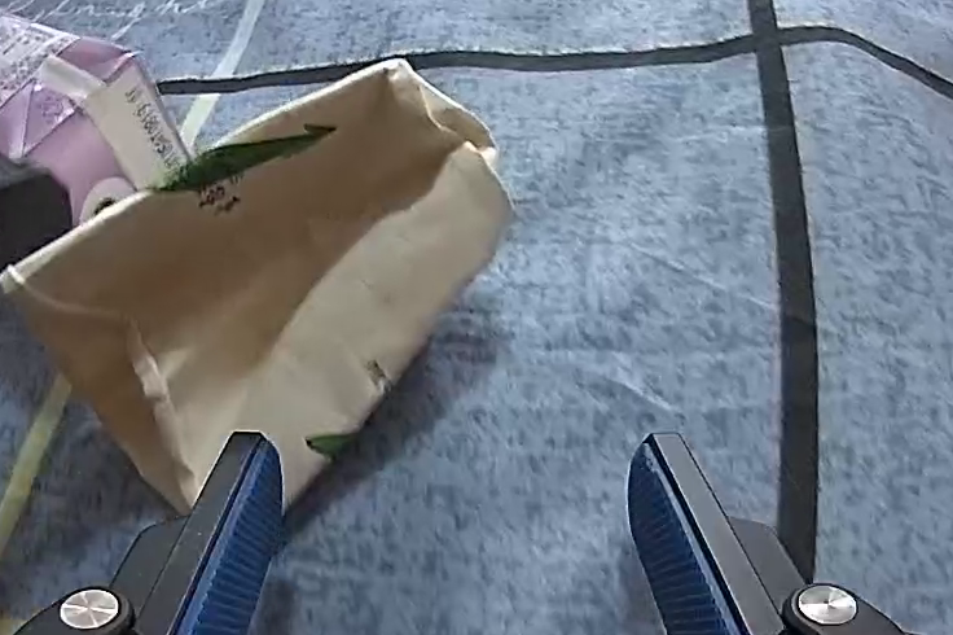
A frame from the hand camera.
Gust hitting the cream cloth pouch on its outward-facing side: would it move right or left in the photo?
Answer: right
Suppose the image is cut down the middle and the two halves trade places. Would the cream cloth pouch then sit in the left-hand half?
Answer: no
